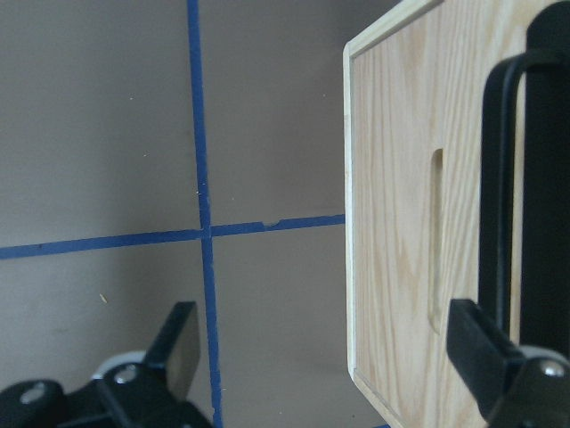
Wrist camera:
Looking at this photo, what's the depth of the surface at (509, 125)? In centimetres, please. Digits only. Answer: 17.6
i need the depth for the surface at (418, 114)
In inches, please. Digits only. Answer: 11.1
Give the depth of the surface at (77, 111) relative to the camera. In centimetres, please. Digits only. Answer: 34.7
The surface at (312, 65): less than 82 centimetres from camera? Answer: Yes
